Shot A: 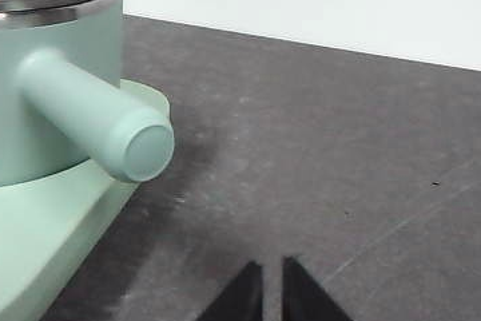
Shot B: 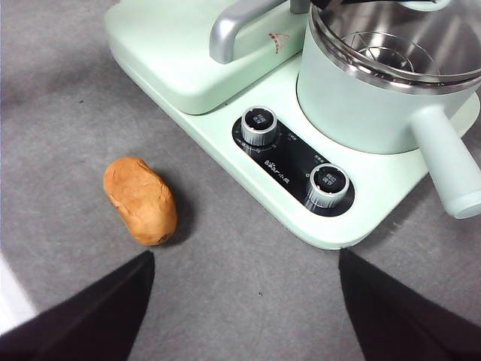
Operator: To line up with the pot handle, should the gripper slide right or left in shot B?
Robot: right
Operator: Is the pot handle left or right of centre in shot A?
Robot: left
